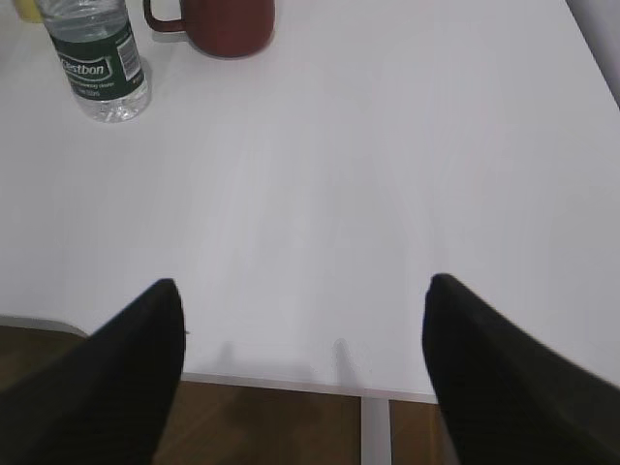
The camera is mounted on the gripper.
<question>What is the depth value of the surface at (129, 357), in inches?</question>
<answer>The distance from the camera to the surface at (129, 357) comes out to 3.4 in.</answer>
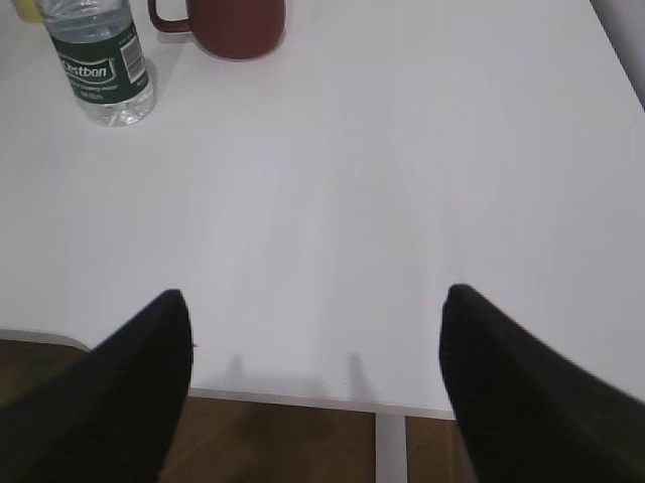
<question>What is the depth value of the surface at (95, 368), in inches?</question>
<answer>The distance from the camera to the surface at (95, 368) comes out to 3.3 in.</answer>
